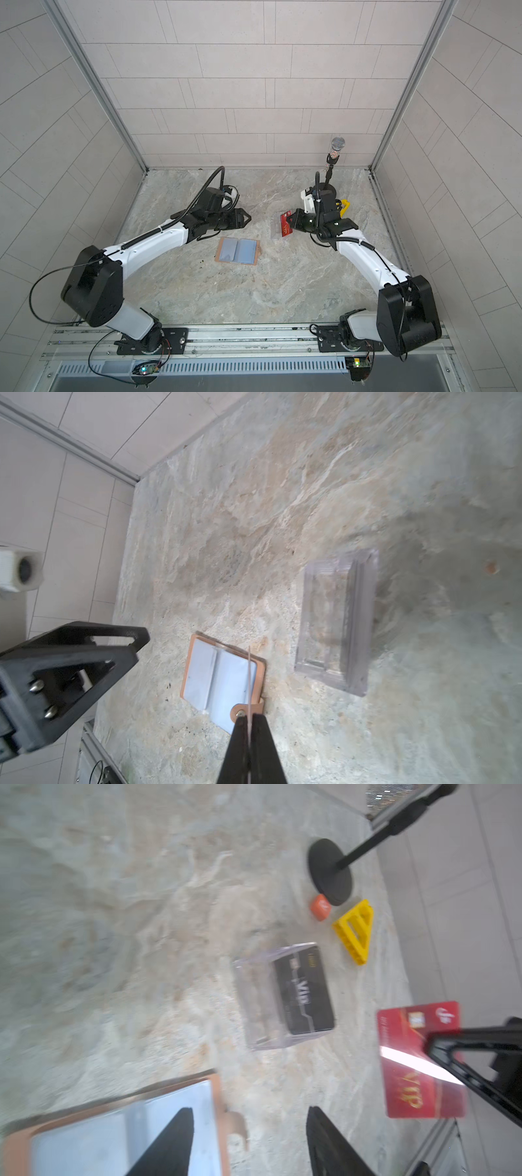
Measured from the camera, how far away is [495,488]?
18.9cm

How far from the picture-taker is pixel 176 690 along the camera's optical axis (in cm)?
39.0

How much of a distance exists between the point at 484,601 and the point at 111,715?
72.4 cm

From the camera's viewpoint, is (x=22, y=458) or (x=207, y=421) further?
(x=22, y=458)

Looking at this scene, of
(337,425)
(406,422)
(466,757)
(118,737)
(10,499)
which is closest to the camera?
(466,757)

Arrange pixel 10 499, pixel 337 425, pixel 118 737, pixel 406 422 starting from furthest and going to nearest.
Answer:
pixel 10 499 → pixel 118 737 → pixel 337 425 → pixel 406 422

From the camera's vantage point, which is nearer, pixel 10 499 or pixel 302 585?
pixel 302 585

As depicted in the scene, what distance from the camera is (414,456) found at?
23.0cm

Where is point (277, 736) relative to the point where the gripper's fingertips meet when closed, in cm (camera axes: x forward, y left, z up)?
(16.3, -2.5, -10.9)

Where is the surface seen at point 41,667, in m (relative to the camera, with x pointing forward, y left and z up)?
(0.146, 0.156, -0.053)

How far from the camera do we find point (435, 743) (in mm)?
173

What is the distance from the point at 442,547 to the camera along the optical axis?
20.0 cm

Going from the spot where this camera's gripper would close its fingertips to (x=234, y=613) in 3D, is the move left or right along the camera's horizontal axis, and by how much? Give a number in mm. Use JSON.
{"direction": "left", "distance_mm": 37}

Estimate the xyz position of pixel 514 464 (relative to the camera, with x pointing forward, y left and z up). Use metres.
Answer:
(0.186, -0.195, 0.088)

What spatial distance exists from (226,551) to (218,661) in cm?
16.9

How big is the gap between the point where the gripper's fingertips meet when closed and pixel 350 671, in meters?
0.16

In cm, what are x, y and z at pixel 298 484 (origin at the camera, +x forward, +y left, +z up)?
(30.9, -5.0, 12.9)

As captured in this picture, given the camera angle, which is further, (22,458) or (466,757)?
(22,458)

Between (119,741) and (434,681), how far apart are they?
62.9 cm

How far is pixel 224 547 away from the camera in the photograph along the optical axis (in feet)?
1.25

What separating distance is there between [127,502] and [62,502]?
173 millimetres

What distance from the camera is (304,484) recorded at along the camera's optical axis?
30.3 cm

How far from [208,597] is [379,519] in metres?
0.27

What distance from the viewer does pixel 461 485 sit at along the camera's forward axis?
7.98 inches

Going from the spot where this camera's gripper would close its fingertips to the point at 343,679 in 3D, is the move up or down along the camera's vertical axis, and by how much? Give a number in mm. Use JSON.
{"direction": "down", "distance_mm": 32}

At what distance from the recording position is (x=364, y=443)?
0.26m
